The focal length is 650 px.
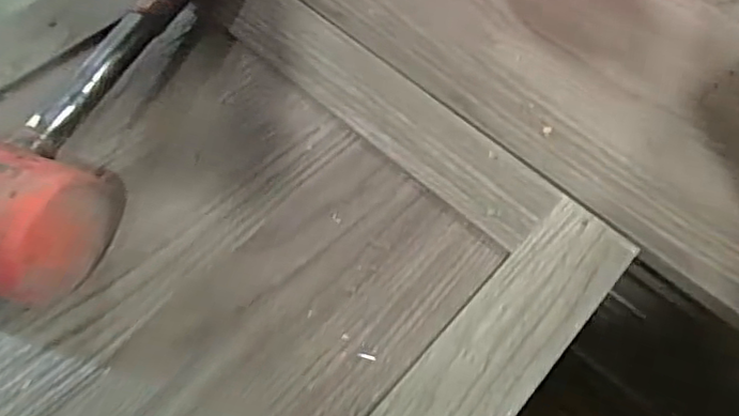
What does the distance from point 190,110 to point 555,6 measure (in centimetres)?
25.9

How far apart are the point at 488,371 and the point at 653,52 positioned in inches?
9.91

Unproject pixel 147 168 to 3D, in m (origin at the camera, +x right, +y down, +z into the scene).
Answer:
(-0.125, -0.023, 0.381)

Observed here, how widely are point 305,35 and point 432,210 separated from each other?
0.489ft

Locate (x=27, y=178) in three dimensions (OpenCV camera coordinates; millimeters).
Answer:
(-152, -14, 304)

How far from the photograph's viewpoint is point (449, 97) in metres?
0.400

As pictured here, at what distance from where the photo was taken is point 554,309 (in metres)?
0.333

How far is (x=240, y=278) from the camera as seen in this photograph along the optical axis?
35.0 centimetres

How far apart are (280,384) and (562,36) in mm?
288

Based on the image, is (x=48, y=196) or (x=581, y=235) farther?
(x=581, y=235)

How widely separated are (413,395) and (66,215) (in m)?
0.183

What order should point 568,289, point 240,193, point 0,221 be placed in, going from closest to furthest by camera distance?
point 0,221 < point 568,289 < point 240,193

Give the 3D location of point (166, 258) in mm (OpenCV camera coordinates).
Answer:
(-106, 26, 355)

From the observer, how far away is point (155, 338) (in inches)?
13.21

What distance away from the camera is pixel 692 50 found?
423mm

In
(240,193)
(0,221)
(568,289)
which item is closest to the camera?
(0,221)

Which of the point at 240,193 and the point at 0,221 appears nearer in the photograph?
the point at 0,221

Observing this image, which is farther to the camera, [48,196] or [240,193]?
[240,193]

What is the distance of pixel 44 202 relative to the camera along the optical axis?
0.301 m

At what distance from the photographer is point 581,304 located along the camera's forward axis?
334 millimetres

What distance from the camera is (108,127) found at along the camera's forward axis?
1.279ft

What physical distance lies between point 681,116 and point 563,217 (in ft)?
0.385

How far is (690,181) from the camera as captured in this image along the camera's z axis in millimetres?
373
